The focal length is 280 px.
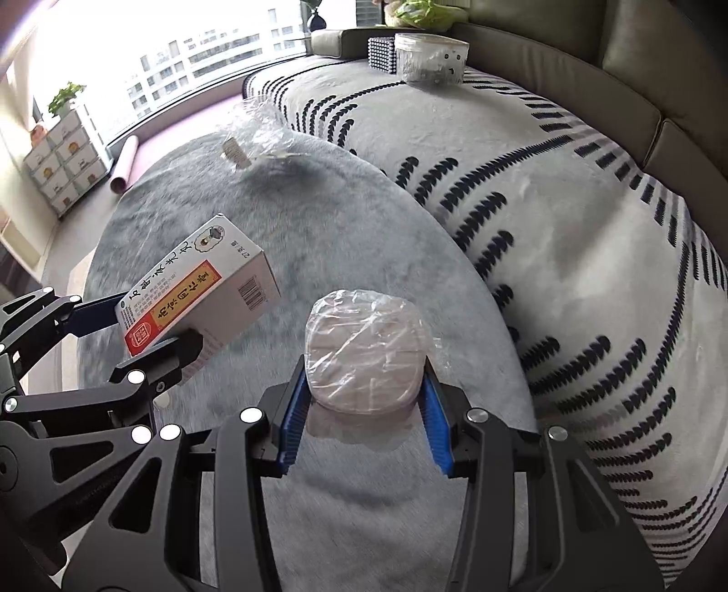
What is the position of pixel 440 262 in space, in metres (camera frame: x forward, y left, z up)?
(0.295, -0.083, 0.033)

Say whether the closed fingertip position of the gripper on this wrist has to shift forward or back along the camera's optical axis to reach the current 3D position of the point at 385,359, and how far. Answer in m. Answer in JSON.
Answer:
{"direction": "back", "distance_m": 0.030}

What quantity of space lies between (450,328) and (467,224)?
0.558ft

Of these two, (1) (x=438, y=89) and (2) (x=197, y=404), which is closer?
(2) (x=197, y=404)

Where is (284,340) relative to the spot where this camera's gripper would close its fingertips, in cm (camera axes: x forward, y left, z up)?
(12.6, 7.6, -0.9)

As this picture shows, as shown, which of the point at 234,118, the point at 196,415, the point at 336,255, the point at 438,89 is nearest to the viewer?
the point at 196,415

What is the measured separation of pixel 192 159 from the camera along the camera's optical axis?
0.47 metres

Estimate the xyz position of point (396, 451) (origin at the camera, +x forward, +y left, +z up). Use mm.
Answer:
(198, -26, -128)

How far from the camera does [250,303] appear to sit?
0.483ft

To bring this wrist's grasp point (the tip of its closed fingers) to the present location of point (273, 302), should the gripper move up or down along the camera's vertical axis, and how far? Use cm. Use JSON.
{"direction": "up", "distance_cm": 3.1}

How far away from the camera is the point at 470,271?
289mm

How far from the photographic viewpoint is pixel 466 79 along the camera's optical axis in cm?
59.6

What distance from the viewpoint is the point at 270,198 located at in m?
0.36

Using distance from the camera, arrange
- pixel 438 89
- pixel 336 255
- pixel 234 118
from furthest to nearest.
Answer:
1. pixel 438 89
2. pixel 234 118
3. pixel 336 255

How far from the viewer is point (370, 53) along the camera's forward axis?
62.4cm

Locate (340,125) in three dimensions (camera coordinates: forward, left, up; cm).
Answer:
(50.2, 4.8, 34.3)

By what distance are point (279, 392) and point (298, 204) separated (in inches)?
12.18

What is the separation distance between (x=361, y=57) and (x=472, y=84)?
1.470ft

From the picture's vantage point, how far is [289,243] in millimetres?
318

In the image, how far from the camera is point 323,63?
2.422ft

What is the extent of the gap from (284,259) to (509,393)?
0.27 metres

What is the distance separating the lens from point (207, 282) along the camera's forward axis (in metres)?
0.12

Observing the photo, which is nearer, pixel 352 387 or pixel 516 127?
pixel 352 387

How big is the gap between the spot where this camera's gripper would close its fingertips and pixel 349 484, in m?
0.13

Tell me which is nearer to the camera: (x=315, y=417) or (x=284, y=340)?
(x=315, y=417)

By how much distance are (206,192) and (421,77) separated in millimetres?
536

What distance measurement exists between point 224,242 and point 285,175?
0.30 m
